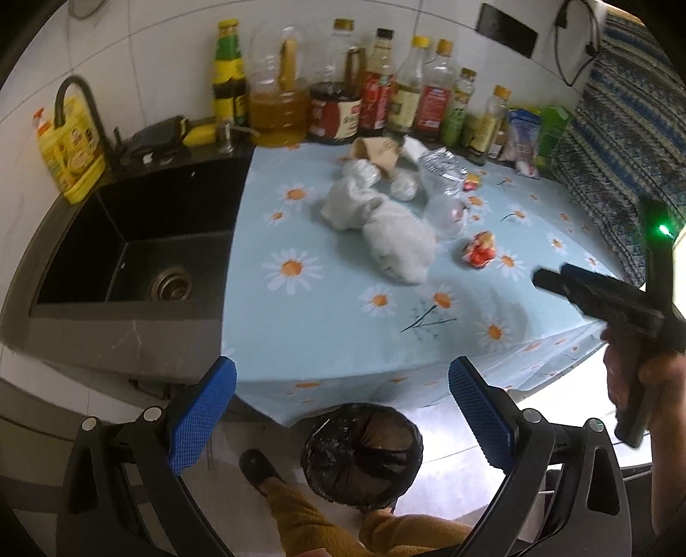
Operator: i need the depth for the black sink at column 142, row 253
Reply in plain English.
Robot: 19.6 inches from the camera.
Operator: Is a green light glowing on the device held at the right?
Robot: Yes, a green light is glowing on it.
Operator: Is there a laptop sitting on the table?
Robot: No, there is no laptop on the table.
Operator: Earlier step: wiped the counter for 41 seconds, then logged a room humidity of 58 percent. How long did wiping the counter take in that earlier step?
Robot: 41 seconds
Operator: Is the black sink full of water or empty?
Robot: Empty
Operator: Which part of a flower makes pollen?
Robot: The anther
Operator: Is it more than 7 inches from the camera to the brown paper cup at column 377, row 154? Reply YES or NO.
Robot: YES
